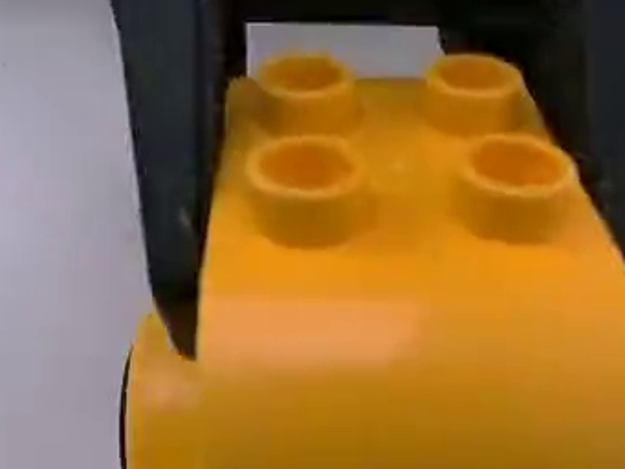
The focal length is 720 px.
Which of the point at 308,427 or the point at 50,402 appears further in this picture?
the point at 50,402

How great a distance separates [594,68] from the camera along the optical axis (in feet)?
0.222

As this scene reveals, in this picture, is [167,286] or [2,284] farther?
[2,284]

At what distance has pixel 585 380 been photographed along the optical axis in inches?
1.98

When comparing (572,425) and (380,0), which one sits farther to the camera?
(380,0)

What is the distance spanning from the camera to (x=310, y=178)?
63 mm

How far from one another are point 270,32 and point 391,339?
0.212m

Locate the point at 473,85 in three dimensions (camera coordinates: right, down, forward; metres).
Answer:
(0.017, -0.015, 0.075)

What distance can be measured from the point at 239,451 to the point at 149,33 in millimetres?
39

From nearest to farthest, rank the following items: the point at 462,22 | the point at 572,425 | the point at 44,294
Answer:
1. the point at 572,425
2. the point at 462,22
3. the point at 44,294

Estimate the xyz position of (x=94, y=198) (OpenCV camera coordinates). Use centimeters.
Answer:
(-5.2, -0.8, 17.9)

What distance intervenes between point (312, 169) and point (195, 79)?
0.045 ft

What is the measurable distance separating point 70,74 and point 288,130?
176 millimetres

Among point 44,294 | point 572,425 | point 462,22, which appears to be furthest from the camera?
point 44,294

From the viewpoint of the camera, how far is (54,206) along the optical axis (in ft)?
0.580

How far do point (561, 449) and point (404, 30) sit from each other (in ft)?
0.716

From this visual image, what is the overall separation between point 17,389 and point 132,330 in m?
0.024

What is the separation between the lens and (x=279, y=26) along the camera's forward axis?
0.826ft

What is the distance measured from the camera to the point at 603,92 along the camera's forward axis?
67 mm

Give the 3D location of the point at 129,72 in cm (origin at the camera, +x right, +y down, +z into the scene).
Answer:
(-1.6, -1.4, 6.8)

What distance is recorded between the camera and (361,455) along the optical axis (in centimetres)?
4.9

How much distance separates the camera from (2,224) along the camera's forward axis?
172 millimetres

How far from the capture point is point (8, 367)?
0.138 m
